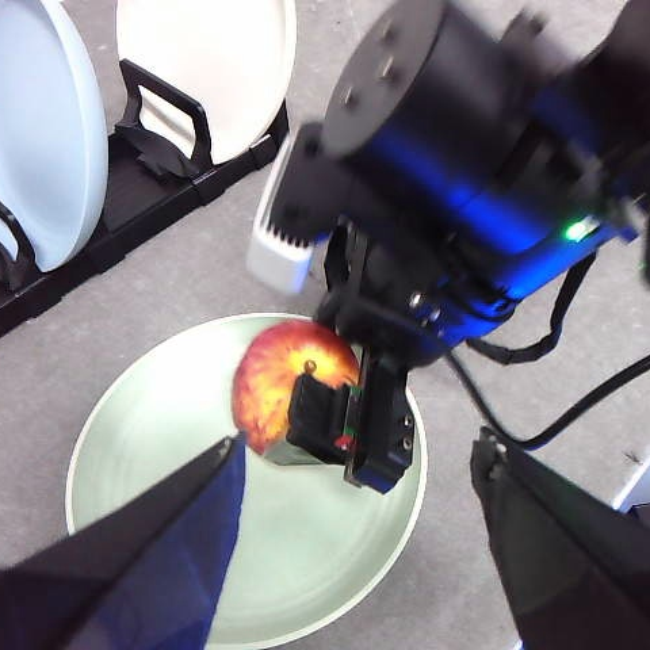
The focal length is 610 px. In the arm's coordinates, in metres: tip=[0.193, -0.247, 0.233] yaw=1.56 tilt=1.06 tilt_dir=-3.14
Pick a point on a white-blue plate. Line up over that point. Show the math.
White-blue plate: at (19, 129)
Going straight down, the gripper lands: below the picture
Offset right in the picture ≈ -0.247 m
Offset up in the picture ≈ 0.330 m
Picture right, in the arm's axes = (cos(yaw), sin(yaw)) = (cos(1.56), sin(1.56)) = (0.011, 1.000)
Picture up, in the arm's axes = (-sin(yaw), cos(yaw)) = (-1.000, 0.011)
Move = offset right × picture right + offset up × picture up = -0.247 × (0.011, 1.000) + 0.330 × (-1.000, 0.011) = (-0.333, -0.243) m
Target = tip + move = (0.193, -0.247) + (-0.333, -0.243) = (-0.140, -0.490) m
Length of the move = √((-0.333)² + (-0.243)²) = 0.412 m
Lined up before moving (within 0.02 m)? 0.412 ≥ 0.02, so no
